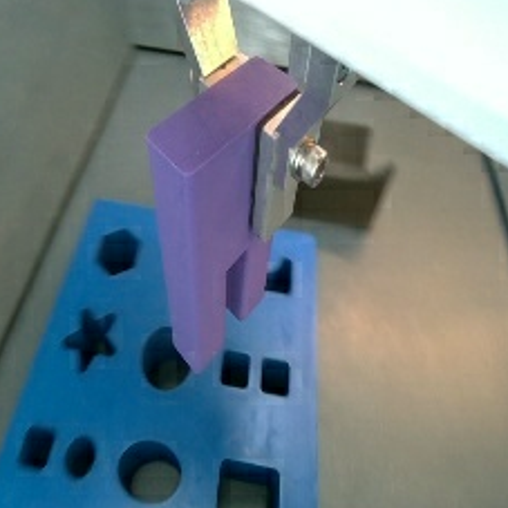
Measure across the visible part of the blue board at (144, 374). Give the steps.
Physical size ≈ 22.7 cm
Edge pixels: (32, 374), (316, 374)
Size in pixels = 316 - 32 = 284 px
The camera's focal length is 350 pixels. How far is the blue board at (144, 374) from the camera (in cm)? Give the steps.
Depth = focal length · physical size / size in pixels = 350 · 22.7 / 284 = 28.0 cm
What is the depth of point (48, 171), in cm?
39.2
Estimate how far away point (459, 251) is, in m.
0.409
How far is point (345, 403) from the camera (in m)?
0.324
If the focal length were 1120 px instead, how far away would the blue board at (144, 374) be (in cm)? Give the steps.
Depth = focal length · physical size / size in pixels = 1120 · 22.7 / 284 = 89.5 cm
